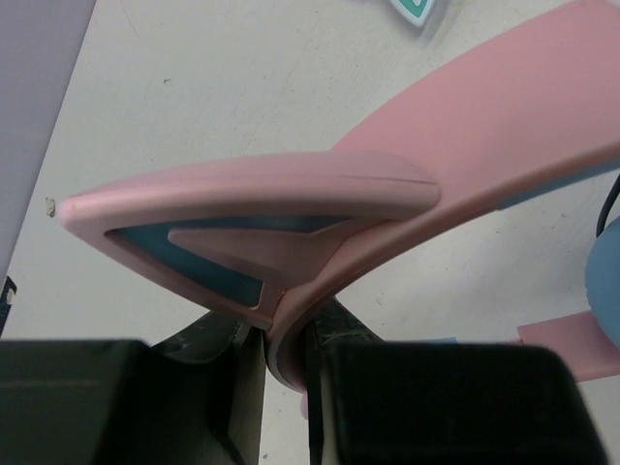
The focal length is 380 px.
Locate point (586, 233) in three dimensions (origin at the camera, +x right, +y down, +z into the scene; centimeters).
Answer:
(18.7, -0.1, 24.8)

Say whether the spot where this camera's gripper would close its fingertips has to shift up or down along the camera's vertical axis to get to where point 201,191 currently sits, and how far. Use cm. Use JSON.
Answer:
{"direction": "up", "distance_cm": 2.4}

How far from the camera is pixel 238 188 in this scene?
6.6cm

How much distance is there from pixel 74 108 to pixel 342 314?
1.793ft

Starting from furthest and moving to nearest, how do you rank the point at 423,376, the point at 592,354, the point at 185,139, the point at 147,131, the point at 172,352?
the point at 147,131
the point at 185,139
the point at 592,354
the point at 172,352
the point at 423,376

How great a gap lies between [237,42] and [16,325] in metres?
0.547

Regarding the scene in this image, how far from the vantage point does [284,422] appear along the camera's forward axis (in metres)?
0.352

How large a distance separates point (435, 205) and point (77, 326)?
1.864 ft

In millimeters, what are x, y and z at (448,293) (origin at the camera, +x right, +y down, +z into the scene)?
(111, 43, 289)

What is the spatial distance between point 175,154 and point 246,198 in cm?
38.5

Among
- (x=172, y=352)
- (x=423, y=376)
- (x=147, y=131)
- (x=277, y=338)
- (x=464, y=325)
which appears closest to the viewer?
(x=423, y=376)

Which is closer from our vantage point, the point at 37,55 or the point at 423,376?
the point at 423,376

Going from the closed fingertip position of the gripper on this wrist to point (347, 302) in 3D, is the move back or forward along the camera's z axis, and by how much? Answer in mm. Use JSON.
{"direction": "forward", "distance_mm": 179}

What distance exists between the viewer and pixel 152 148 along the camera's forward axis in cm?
43.4

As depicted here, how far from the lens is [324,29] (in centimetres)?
33.1

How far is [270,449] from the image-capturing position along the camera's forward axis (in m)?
0.367

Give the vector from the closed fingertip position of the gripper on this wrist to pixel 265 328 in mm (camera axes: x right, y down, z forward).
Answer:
(-3, 5, -60)

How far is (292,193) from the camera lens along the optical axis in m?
0.066

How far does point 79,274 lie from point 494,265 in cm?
49.7

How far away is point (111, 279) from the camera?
47.5cm

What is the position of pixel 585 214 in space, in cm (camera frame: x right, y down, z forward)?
(18.6, -1.4, 24.8)

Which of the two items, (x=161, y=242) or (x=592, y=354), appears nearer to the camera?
(x=161, y=242)

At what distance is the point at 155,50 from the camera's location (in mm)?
428

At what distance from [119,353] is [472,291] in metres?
0.287

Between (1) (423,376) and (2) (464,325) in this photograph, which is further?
(2) (464,325)

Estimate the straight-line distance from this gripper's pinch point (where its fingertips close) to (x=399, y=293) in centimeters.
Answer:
18.1

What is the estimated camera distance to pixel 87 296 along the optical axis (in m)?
0.500
